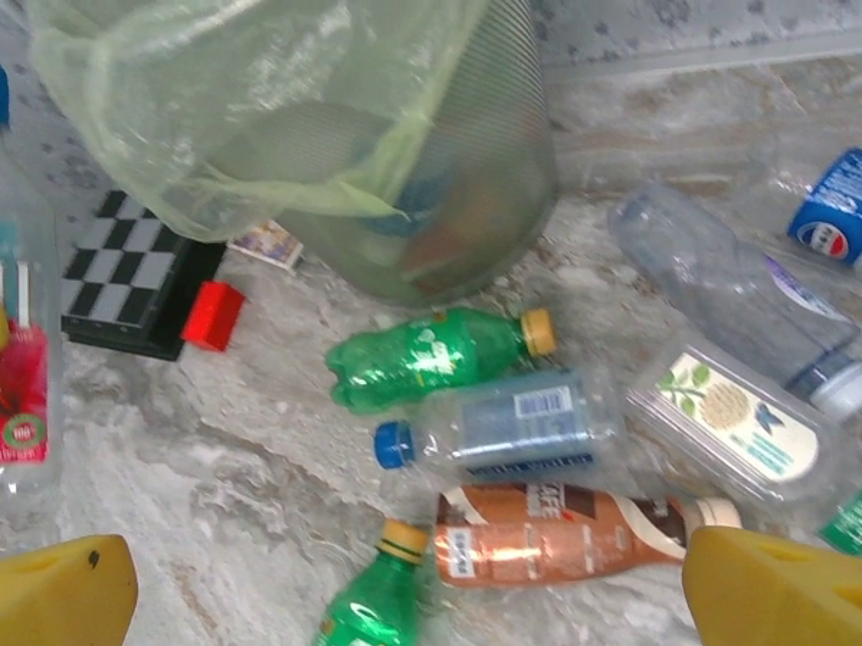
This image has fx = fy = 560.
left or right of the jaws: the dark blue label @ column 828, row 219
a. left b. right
b
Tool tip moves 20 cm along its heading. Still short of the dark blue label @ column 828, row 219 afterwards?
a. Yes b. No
a
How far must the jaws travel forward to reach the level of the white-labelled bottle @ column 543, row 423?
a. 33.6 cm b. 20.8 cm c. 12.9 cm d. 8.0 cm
b
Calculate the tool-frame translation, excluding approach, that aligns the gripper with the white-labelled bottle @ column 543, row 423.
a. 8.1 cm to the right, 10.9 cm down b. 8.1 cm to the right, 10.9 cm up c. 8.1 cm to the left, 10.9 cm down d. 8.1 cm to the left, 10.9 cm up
a
